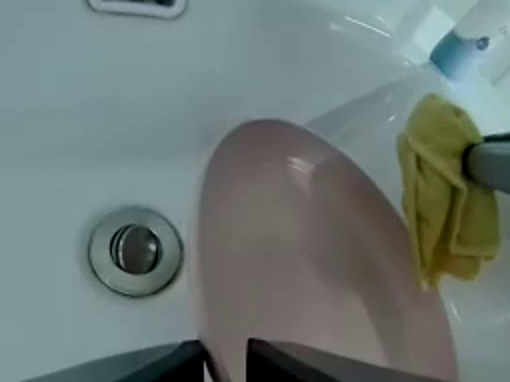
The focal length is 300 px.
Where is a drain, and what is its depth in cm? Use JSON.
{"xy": [133, 251], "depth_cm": 19.9}
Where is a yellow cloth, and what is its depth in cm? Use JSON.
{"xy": [453, 219], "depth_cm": 16.8}
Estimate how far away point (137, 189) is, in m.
0.22
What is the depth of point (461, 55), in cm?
27.3
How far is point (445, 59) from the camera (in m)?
0.29
